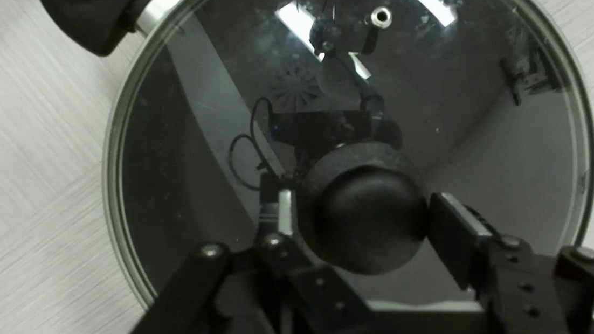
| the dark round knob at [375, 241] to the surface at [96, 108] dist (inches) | 10.0 |
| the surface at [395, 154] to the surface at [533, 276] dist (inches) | 3.0 |
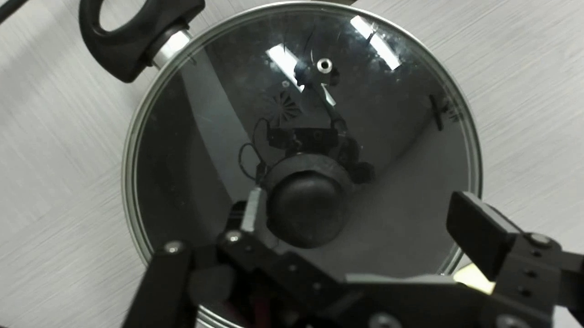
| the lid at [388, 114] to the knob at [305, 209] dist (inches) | 3.4 |
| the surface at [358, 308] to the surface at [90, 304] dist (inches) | 16.3 |
